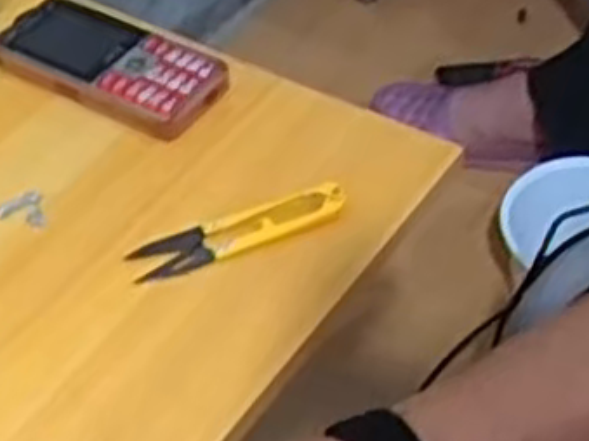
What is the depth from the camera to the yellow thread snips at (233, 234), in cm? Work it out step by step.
Opposite edges: (129, 264), (343, 193)
True size across the line of sight ≈ 10.6 cm
Size in the image = √((343 - 129)² + (264 - 193)²) = 225 px
Focal length ≈ 1170 px
Depth = focal length × true size / size in the image = 1170 × 10.6 / 225 = 55.1 cm
